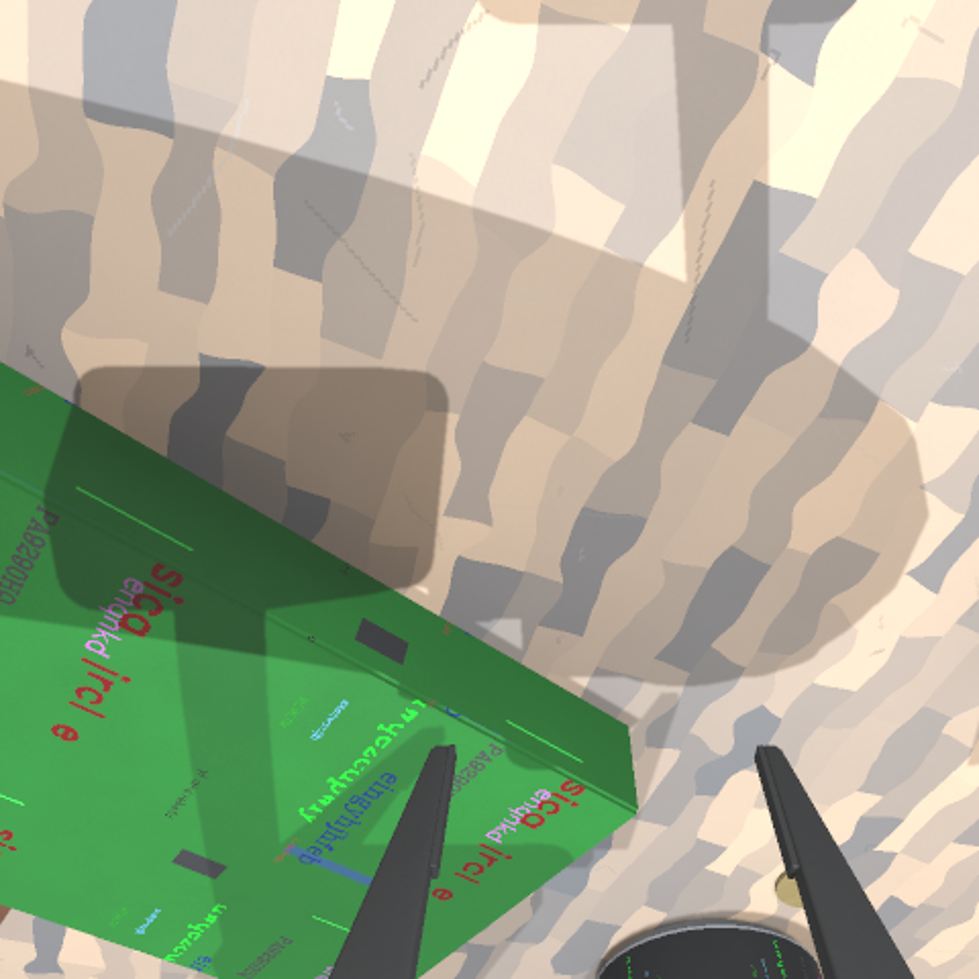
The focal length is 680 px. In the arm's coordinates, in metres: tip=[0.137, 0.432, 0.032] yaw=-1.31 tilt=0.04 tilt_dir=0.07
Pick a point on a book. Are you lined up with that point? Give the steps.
Book: pixel (198, 702)
Going straight down, the gripper lands at: (596, 628)
Offset right in the image ~ -0.089 m
Offset up in the image ~ 0.003 m
Image right, in the arm's axes = (cos(yaw), sin(yaw)) = (cos(-1.31), sin(-1.31)) = (0.258, -0.966)
Image up, in the arm's axes = (-sin(yaw), cos(yaw)) = (0.966, 0.258)
Move = offset right * image right + offset up * image up = -0.089 * (0.258, -0.966) + 0.003 * (0.966, 0.258) = (-0.020, 0.087) m
Goal = tip + move = (0.137, 0.432) + (-0.020, 0.087) = (0.117, 0.519) m
Length of the move = sqrt((-0.020)**2 + 0.087**2) = 0.089 m
Lined up (within 0.02 m)? 0.089 >= 0.02, so no
